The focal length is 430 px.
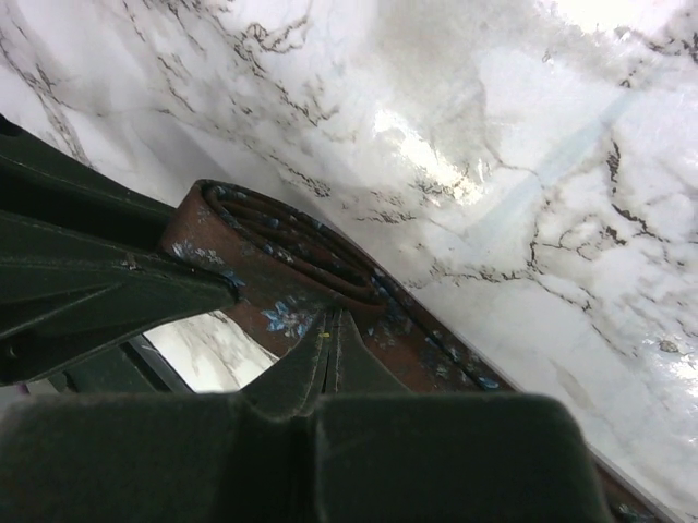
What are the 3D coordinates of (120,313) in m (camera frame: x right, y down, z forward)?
(-0.078, 0.017, 0.144)

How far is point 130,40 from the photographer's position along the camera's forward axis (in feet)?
0.64

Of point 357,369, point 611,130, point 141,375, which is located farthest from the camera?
point 141,375

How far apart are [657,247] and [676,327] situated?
25 mm

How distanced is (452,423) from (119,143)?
242mm

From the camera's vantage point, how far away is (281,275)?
0.14 meters

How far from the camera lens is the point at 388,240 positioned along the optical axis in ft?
0.53

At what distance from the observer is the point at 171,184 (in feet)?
0.70

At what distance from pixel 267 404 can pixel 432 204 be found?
0.10 metres

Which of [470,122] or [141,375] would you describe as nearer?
[470,122]

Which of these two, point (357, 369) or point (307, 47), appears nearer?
point (357, 369)

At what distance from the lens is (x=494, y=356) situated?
6.10 inches

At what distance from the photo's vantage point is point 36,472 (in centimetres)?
3.1

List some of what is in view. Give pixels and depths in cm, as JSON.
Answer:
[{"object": "spiral coil", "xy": [289, 234], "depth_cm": 14.4}]

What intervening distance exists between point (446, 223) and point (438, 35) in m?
0.06

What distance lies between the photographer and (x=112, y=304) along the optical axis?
14.0cm

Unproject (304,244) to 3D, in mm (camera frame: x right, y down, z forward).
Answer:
(-16, -6, 144)

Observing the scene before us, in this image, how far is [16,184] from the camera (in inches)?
4.94
